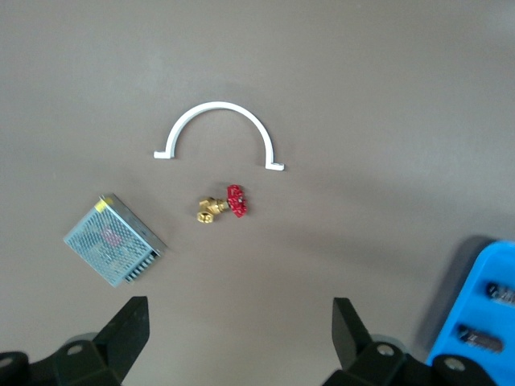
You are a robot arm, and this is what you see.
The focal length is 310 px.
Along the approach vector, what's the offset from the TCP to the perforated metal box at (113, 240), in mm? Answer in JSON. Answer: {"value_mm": 332}
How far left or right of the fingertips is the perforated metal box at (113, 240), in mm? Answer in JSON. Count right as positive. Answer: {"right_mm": -225}
